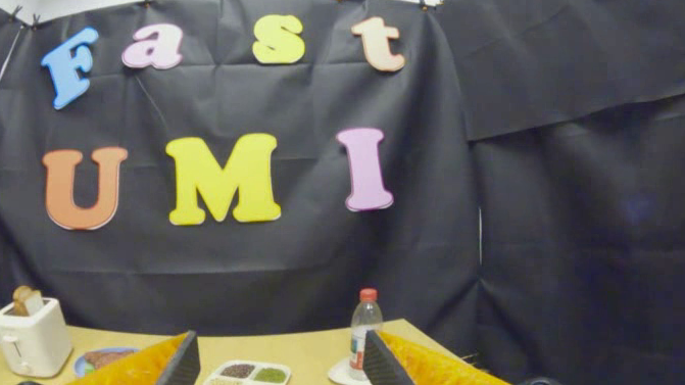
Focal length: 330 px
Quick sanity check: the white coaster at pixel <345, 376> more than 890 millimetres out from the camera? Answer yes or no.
no

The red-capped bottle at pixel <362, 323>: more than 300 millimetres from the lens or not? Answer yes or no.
yes

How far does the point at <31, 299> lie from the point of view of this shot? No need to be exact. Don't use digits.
four hundred five millimetres

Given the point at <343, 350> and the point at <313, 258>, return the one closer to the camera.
the point at <343, 350>

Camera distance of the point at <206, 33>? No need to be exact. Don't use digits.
nine hundred eighty-one millimetres

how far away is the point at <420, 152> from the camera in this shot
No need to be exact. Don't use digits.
one thousand one hundred forty-two millimetres

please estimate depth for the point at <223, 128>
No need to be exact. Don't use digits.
nine hundred eighty-one millimetres

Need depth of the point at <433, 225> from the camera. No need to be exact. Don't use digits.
one thousand one hundred thirteen millimetres

